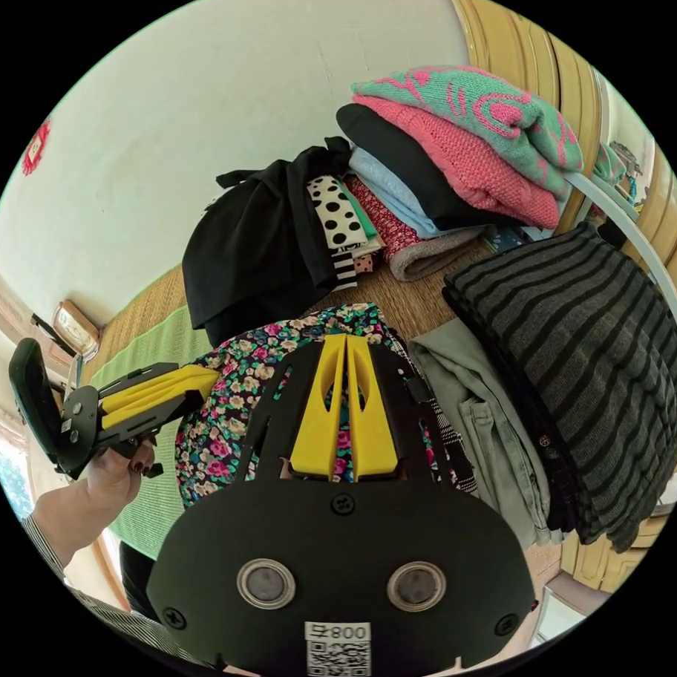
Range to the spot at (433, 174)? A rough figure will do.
Maybe 19 centimeters.
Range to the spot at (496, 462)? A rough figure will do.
Maybe 14 centimeters.
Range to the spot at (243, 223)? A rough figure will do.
Maybe 22 centimeters.
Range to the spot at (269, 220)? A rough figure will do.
Maybe 24 centimeters.
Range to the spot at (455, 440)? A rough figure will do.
Maybe 14 centimeters.
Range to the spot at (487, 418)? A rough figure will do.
Maybe 15 centimeters.
